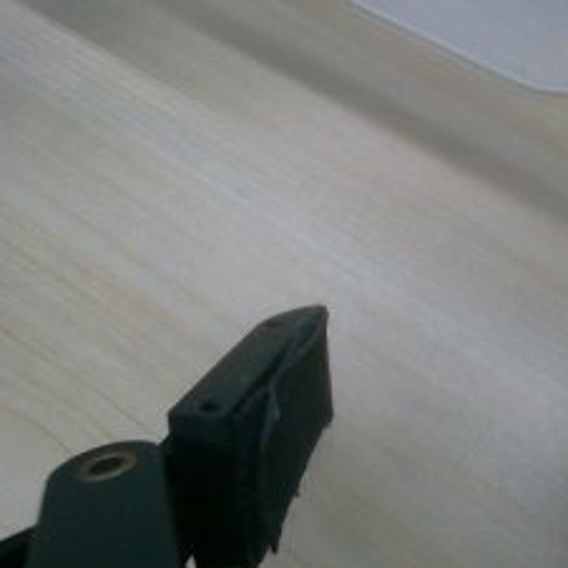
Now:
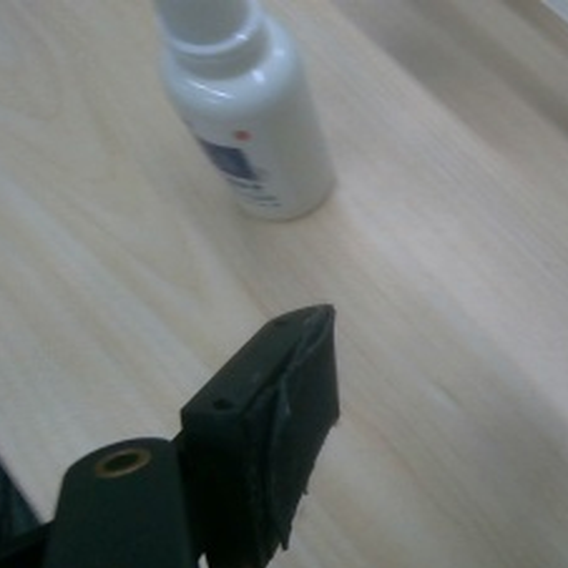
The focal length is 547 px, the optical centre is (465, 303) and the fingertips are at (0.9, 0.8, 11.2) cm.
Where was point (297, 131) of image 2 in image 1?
out of view
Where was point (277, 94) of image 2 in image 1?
out of view
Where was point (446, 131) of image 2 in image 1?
[110, 78]
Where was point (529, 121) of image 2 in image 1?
[207, 50]
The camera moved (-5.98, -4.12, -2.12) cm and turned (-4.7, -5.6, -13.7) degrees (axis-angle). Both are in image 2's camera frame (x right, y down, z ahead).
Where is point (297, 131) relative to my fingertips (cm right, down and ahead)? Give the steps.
In image 1: out of view, so can't triangulate
Depth ~ 13.2 cm
Right of the camera = (x - centre x) * depth / focal length = (297 - 465) * 13.2 / 547 = -4.1 cm
Down from the camera = (y - centre y) * depth / focal length = (131 - 303) * 13.2 / 547 = -4.2 cm
Offset = (right, down, depth) - fingertips = (-4.1, -4.2, 13.2) - (0.9, 0.8, 11.2) = (-5.0, -5.0, 2.0) cm
Between the fingers? no
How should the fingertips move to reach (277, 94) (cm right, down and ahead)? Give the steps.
In image 1: out of view, so can't triangulate
Depth ~ 11.9 cm
Right of the camera = (x - centre x) * depth / focal length = (277 - 465) * 11.9 / 547 = -4.1 cm
Down from the camera = (y - centre y) * depth / focal length = (94 - 303) * 11.9 / 547 = -4.5 cm
Offset = (right, down, depth) - fingertips = (-4.1, -4.5, 11.9) - (0.9, 0.8, 11.2) = (-5.0, -5.3, 0.7) cm
Between the fingers? no
